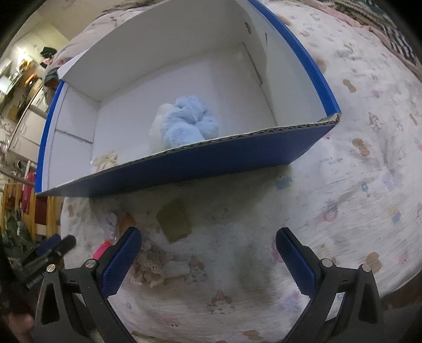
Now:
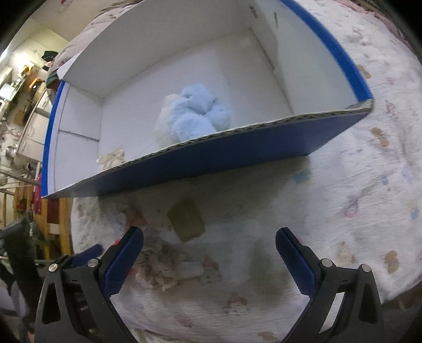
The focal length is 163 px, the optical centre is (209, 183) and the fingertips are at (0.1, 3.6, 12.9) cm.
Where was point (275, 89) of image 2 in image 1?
[263, 103]
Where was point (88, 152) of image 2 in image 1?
[82, 154]
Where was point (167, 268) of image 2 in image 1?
[156, 265]
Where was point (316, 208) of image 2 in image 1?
[296, 212]
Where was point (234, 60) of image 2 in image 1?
[226, 74]
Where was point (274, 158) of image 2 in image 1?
[258, 165]
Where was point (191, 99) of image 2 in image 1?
[183, 109]
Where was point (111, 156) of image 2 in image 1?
[104, 159]
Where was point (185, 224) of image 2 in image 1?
[176, 225]
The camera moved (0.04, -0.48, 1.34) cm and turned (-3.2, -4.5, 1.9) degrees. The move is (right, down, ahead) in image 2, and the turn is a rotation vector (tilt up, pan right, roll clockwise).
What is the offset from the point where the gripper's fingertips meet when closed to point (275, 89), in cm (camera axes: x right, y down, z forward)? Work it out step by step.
Match in image 1: (263, 103)
Lens distortion: too large to triangulate
Depth ≈ 15.2 cm
Right of the camera ≈ 7.5 cm
Down from the camera ≈ -10.6 cm
From the fingertips = (right, down, depth) - fingertips = (7.5, -10.6, 15.2) - (0.1, 3.6, 12.9) = (7.4, -14.2, 2.3) cm
Would closing now pinch that exact spot? no
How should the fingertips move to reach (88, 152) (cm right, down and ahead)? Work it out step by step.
Match in image 1: (82, 154)
Lens distortion: too large to triangulate
Depth ≈ 23.4 cm
Right of the camera ≈ -22.2 cm
Down from the camera ≈ -5.5 cm
From the fingertips = (right, down, depth) - fingertips = (-22.2, -5.5, 23.4) - (0.1, 3.6, 12.9) = (-22.3, -9.1, 10.5) cm
Would closing now pinch that exact spot? no
